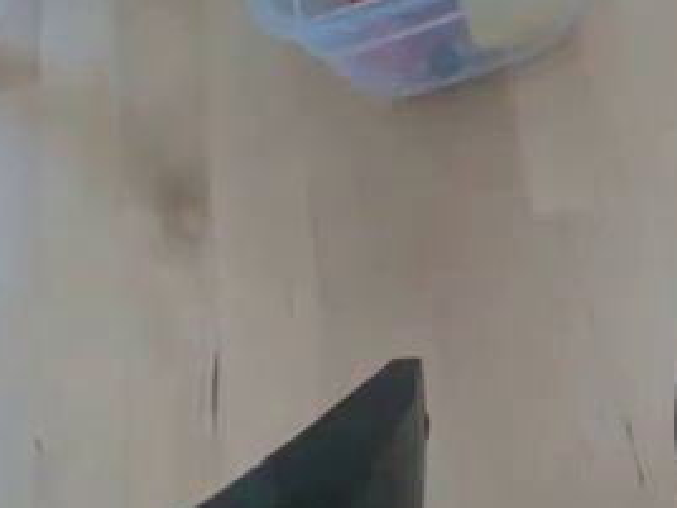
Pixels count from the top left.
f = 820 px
Point column 645, row 441 is at a depth of 10.8 in.
From the camera's viewpoint, the farther of point column 589, row 13 and point column 385, row 398 is point column 589, row 13.
The camera sees point column 503, row 350 at a depth of 12.1 in.
Point column 213, row 428 is at a depth of 13.7 in.
